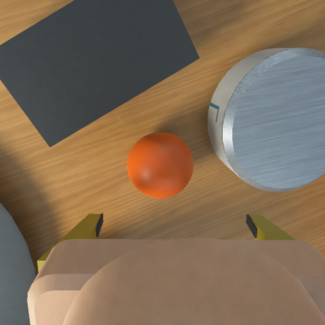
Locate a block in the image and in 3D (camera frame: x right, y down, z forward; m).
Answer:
(91,60), at (-0.035, -0.050, 0.157)

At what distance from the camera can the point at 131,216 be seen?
22.5 cm

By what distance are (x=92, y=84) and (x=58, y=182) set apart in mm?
77

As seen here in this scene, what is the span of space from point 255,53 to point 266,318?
6.79 inches

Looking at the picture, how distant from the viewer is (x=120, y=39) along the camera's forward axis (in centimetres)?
15.6

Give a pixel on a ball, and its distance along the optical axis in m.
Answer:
(160, 165), 0.175 m

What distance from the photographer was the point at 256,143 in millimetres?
186

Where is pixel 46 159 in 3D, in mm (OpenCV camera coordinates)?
(-72, -2, 200)

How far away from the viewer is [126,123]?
0.665 feet

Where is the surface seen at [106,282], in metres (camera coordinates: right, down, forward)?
(-0.013, 0.028, 0.074)

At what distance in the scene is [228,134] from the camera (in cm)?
18.2

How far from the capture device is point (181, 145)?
0.603 feet

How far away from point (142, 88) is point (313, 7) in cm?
12.4

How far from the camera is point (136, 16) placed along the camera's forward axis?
0.507 ft

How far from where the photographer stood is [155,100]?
20.1cm

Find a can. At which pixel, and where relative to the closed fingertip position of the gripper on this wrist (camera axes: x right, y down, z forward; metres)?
(283, 117), offset (0.061, -0.055, 0.011)
